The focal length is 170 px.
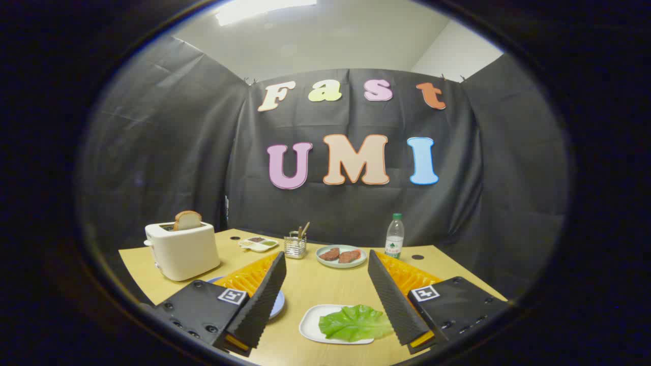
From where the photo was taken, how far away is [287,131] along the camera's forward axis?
103.9 centimetres

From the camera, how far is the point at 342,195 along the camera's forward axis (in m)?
0.952

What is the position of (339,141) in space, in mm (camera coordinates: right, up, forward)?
(54, 334, 963)

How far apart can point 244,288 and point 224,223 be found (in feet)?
3.827

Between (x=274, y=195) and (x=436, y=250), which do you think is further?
(x=274, y=195)

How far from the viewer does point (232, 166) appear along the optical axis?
1046 millimetres

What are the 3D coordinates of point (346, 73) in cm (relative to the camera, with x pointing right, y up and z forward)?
(12.4, 102.2, 98.4)

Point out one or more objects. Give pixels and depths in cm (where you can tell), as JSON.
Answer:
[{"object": "green lettuce leaf", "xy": [353, 323]}, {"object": "water bottle", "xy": [394, 236]}, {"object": "small white sauce dish", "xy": [259, 243], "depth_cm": 72.6}, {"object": "cream toaster", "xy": [183, 249]}, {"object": "blue plate", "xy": [276, 305]}, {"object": "wooden table", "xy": [315, 279], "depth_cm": 46.4}]

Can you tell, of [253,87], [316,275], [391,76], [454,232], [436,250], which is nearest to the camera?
[316,275]

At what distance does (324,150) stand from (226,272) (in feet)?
2.892

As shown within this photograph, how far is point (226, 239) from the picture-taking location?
75.6cm

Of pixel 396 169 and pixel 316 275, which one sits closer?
pixel 316 275

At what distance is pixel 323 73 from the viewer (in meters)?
1.022

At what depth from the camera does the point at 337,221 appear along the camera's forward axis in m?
0.949

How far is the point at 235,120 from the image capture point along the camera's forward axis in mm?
1071

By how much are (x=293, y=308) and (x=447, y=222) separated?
2.882ft

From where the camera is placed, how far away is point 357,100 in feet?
3.140

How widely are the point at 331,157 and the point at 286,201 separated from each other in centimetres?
41.3
